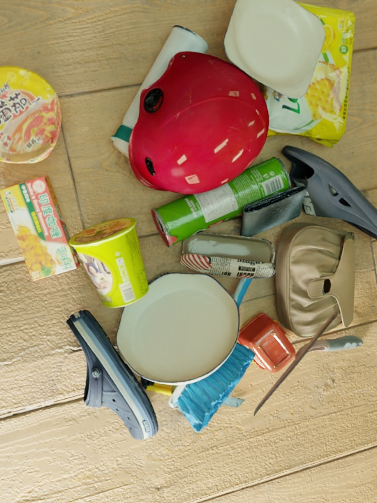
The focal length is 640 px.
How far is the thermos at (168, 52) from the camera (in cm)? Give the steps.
Opposite edges: (194, 32), (111, 141)
True size across the line of sight ≈ 22.4 cm
Apparent size = sqrt((194 - 111)^2 + (141 - 32)^2) = 137 px
Depth = focal length * true size / apparent size = 640 * 22.4 / 137 = 104.6 cm
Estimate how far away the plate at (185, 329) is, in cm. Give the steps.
Opposite edges: (117, 330), (239, 330)
True size across the line of sight ≈ 20.1 cm
Apparent size = 239 - 117 = 122 px
Depth = focal length * true size / apparent size = 640 * 20.1 / 122 = 105.4 cm
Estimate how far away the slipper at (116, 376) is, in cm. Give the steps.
Opposite edges: (67, 320), (148, 438)
True size across the line of sight ≈ 23.5 cm
Apparent size = sqrt((148 - 67)^2 + (438 - 320)^2) = 143 px
Depth = focal length * true size / apparent size = 640 * 23.5 / 143 = 105.2 cm
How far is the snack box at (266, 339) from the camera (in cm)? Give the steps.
Opposite edges: (248, 320), (286, 365)
True size across the line of sight ≈ 10.4 cm
Apparent size = sqrt((286 - 248)^2 + (365 - 320)^2) = 59 px
Depth = focal length * true size / apparent size = 640 * 10.4 / 59 = 112.8 cm
